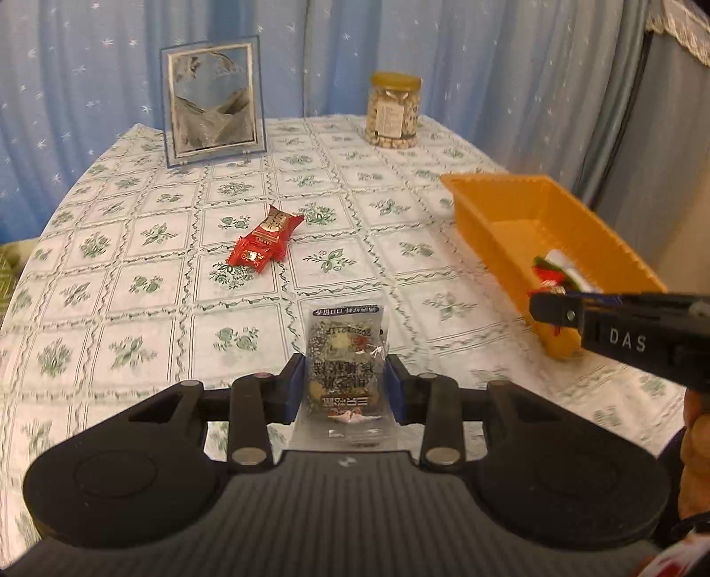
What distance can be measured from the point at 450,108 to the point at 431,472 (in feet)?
3.442

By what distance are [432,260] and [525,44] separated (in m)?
0.837

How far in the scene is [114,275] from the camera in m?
0.308

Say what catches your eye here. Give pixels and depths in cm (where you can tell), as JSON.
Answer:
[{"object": "orange tray", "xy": [497, 208], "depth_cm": 41.5}, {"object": "clear-wrapped snack pack", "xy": [344, 355]}]

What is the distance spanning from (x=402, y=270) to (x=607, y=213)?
4.015 feet

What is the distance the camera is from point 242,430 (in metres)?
0.070

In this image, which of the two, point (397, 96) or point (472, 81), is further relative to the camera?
point (472, 81)

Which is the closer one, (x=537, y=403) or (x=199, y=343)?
(x=537, y=403)

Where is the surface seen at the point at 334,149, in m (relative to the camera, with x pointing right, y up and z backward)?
(-0.022, 0.235, -0.562)

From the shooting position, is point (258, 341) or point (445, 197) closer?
point (258, 341)

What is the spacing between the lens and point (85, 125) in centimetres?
57.8

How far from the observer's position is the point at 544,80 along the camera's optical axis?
2.754 ft

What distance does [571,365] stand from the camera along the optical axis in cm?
26.2

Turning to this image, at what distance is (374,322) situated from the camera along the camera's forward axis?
0.155 m

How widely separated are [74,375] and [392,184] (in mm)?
462

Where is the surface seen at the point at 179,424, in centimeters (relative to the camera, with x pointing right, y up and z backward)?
(-4.1, -3.5, -6.9)

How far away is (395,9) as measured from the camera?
0.605m

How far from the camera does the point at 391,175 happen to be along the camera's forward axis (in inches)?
19.41
